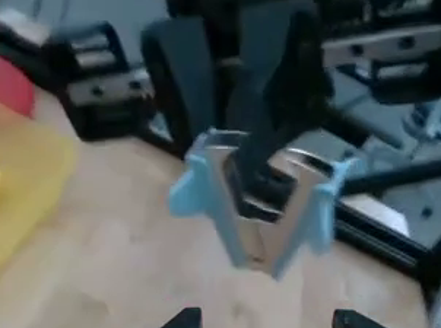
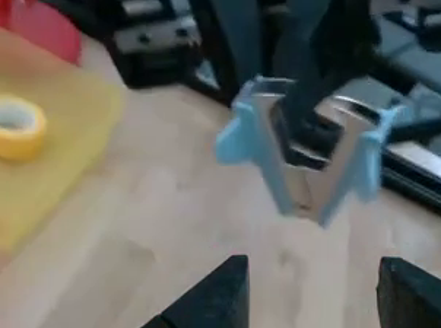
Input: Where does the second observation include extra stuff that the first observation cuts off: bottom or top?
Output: bottom
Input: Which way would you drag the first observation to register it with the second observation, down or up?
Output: up
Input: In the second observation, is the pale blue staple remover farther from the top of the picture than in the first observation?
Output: no
